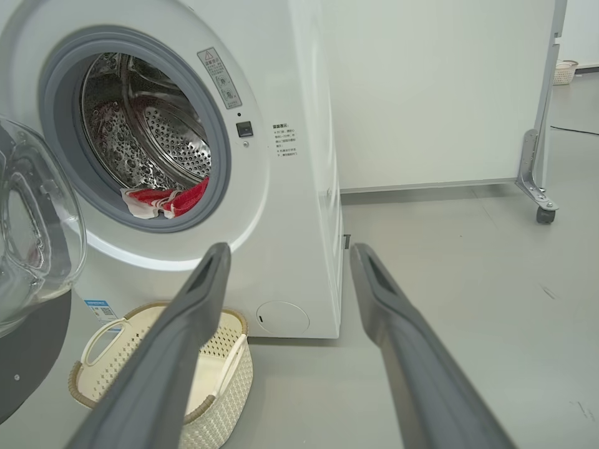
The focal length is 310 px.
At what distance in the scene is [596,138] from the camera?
4.675 ft

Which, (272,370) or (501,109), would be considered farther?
(501,109)

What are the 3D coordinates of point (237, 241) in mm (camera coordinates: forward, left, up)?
(530, 110, -30)

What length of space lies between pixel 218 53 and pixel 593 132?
1.776 meters

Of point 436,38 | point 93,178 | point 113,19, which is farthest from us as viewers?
point 436,38

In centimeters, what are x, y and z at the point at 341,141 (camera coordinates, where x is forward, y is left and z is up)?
(101.0, -13.1, 26.3)

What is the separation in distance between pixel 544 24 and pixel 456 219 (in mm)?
539

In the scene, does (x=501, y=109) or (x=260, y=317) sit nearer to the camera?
(x=260, y=317)

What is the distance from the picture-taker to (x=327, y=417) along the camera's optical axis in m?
0.495

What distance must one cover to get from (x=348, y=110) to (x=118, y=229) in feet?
2.402

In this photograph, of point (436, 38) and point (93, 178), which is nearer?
point (93, 178)

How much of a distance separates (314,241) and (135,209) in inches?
13.50

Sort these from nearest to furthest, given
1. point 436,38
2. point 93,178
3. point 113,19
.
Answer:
point 113,19
point 93,178
point 436,38

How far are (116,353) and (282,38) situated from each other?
0.607m

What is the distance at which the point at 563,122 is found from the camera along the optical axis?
5.283 ft

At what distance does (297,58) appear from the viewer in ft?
1.291

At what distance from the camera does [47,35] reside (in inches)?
16.37

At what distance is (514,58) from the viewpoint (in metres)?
0.856

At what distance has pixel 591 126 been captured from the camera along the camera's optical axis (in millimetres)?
1503

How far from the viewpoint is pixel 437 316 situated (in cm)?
66.1

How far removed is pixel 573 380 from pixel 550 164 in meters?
1.009

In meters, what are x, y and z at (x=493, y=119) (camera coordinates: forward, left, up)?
(0.929, -0.554, 0.301)

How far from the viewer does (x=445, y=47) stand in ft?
2.840
